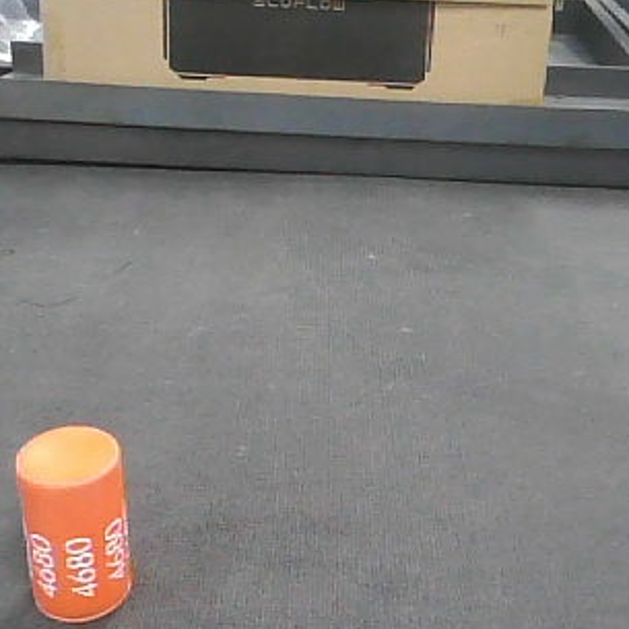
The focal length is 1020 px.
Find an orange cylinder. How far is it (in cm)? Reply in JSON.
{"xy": [71, 469], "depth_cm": 43.3}
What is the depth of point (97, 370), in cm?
64.4
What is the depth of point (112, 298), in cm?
72.7
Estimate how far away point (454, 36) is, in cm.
89.6
